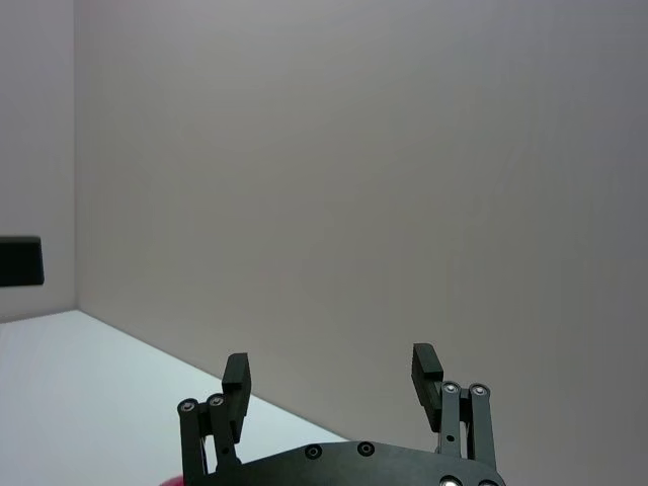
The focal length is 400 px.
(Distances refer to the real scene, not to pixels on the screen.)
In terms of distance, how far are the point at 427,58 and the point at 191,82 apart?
35.5 centimetres

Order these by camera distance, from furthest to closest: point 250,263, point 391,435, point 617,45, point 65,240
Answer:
point 65,240
point 250,263
point 391,435
point 617,45

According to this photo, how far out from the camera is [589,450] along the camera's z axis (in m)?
0.366

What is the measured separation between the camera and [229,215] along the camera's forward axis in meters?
0.585

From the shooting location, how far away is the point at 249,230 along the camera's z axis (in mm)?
567

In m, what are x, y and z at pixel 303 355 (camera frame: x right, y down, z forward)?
(-0.031, 0.153, 0.539)

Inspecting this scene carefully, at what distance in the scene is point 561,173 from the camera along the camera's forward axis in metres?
0.365

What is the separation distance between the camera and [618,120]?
339mm

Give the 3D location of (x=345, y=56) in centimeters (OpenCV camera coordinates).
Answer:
(2.3, -22.0, 46.6)

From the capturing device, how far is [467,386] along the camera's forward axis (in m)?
0.423

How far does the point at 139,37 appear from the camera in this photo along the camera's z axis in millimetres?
642

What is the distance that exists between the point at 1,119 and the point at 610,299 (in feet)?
2.799

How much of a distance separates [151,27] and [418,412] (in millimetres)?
681

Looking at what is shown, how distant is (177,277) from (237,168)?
22.1cm

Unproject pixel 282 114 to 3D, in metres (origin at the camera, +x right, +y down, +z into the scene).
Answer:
(-0.056, -0.167, 0.518)

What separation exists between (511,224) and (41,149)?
757 mm

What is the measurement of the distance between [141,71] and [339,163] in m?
0.404

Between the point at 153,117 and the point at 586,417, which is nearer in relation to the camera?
the point at 586,417

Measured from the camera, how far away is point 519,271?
0.389 metres

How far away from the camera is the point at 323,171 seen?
498 mm

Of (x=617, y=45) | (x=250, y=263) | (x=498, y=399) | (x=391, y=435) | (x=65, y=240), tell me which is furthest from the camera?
(x=65, y=240)

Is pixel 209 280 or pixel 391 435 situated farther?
pixel 209 280

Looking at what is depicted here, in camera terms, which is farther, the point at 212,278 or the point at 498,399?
the point at 212,278
